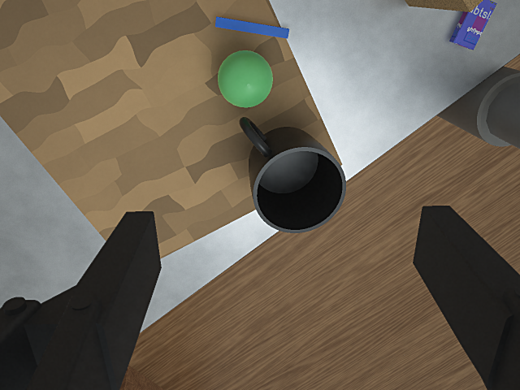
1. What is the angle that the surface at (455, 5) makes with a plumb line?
0 deg
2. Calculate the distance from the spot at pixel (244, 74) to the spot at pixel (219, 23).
68 mm
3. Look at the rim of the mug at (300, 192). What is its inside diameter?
90 mm
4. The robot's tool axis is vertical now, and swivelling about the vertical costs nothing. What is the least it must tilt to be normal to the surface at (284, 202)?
85 deg
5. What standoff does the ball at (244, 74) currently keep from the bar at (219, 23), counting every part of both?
22 mm
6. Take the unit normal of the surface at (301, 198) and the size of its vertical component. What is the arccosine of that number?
85 deg
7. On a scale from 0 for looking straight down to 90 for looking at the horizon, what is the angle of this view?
27 deg
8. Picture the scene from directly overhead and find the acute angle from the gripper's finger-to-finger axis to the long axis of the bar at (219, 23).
10 deg
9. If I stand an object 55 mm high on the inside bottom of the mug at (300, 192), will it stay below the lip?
yes
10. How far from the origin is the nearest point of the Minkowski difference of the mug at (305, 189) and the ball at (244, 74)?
10 mm
